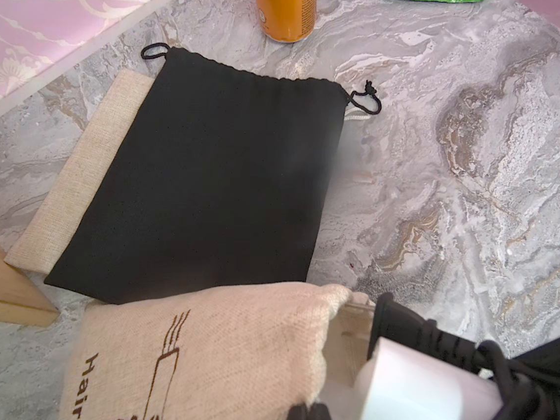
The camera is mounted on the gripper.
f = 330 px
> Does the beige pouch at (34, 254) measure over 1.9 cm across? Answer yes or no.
Yes
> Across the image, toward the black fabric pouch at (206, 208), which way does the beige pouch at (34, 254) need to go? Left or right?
Right
